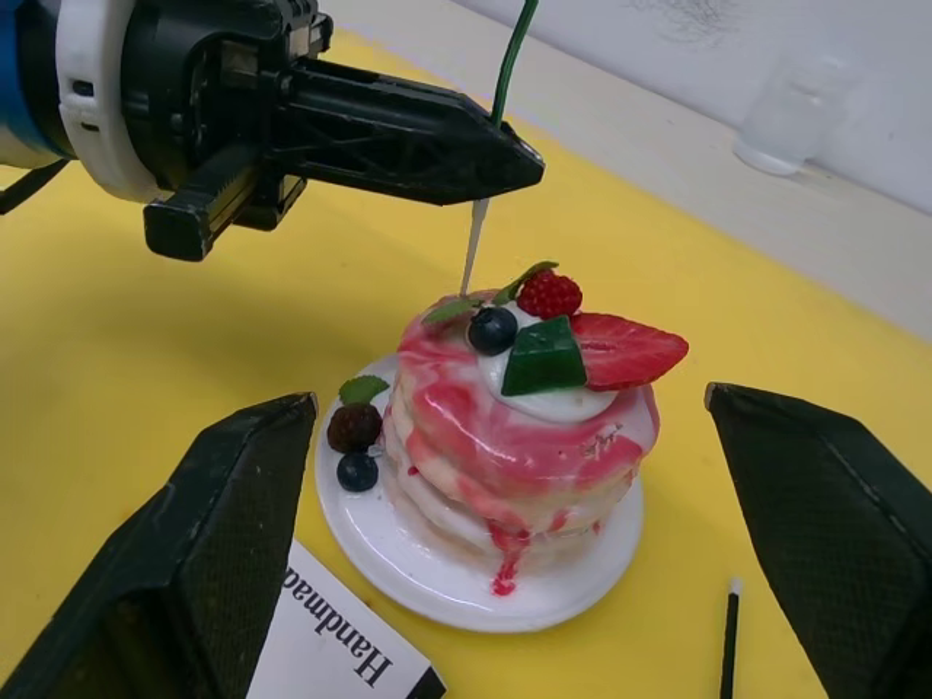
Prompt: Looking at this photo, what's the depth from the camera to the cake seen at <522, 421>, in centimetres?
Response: roughly 15.5 centimetres

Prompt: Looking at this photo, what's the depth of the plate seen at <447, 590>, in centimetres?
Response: roughly 17.8 centimetres

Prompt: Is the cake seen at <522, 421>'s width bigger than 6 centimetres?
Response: yes

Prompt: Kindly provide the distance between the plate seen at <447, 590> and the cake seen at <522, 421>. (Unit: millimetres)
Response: roughly 63 millimetres

